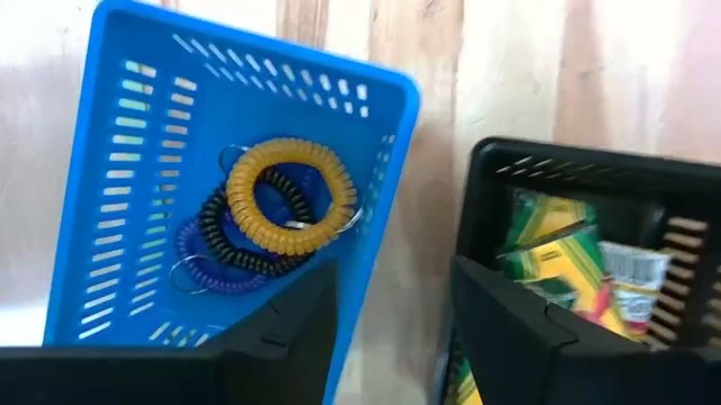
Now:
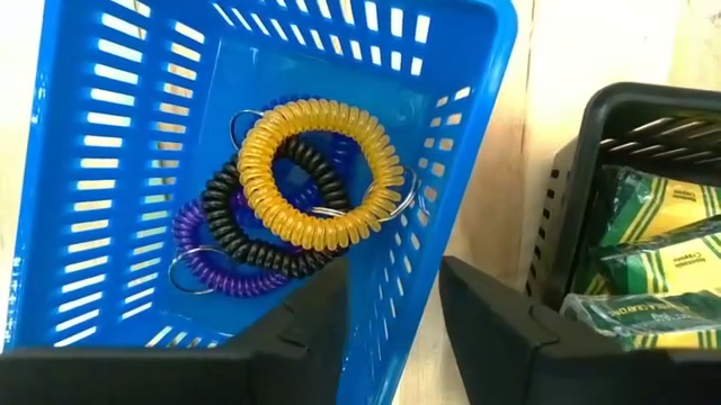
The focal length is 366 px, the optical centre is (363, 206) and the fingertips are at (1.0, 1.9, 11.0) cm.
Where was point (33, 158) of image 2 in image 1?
[71, 189]
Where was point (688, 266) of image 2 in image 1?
[550, 260]
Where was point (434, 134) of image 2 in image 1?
[377, 165]
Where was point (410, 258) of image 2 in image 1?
[358, 258]
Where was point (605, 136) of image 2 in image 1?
[498, 167]
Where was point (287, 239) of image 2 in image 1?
[265, 247]
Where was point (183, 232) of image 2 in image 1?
[181, 243]
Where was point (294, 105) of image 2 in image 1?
[270, 143]
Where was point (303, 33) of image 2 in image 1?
[276, 86]
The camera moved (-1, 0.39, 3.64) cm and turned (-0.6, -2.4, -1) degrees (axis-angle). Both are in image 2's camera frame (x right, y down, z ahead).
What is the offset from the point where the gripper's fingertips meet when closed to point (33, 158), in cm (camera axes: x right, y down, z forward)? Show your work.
Match in image 1: (71, 189)
Lens distortion: small
With the camera's turn undone = (71, 189) rotated by (0.6, 2.4, 1) degrees = (95, 181)
Parallax in x = 95 − 33 = 62 px
Pixels from centre = 95 − 363 = -268 px
Depth = (focal length × move right − pixels from centre × move ahead) ÷ parallax = (366 × (-1) − (-268) × 3.64) ÷ 62 = (-366 − (-975.52)) ÷ 62 = 609.52 ÷ 62 = 9.8 cm
Right of the camera = (x − centre x) × depth ÷ focal length = (33 − 363) × 9.8 ÷ 366 = -8.8 cm
Down from the camera = (y − centre y) × depth ÷ focal length = (158 − 206) × 9.8 ÷ 366 = -1.3 cm
Offset = (right, down, depth) − fingertips = (-8.8, -1.3, 9.8) − (1.0, 1.9, 11.0) = (-9.8, -3.2, -1.2) cm
Would the fingertips close on that exact spot? no
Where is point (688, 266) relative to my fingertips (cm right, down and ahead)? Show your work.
Match in image 1: (550, 260)
Lens distortion: small
With the camera's turn undone = (550, 260) rotated by (0.6, 2.4, 1) degrees = (568, 261)
Parallax in x = 568 − 688 = -120 px
Pixels from centre = 568 − 363 = 205 px
Depth = (focal length × move right − pixels from centre × move ahead) ÷ parallax = (366 × (-1) − 205 × 3.64) ÷ (-120) = (-366 − 746.2) ÷ (-120) = -1112.2 ÷ (-120) = 9.3 cm
Right of the camera = (x − centre x) × depth ÷ focal length = (688 − 363) × 9.3 ÷ 366 = 8.3 cm
Down from the camera = (y − centre y) × depth ÷ focal length = (266 − 206) × 9.3 ÷ 366 = 1.5 cm
Offset = (right, down, depth) − fingertips = (8.3, 1.5, 9.3) − (1.0, 1.9, 11.0) = (7.3, -0.4, -1.7) cm
Would the fingertips close on that exact spot? no
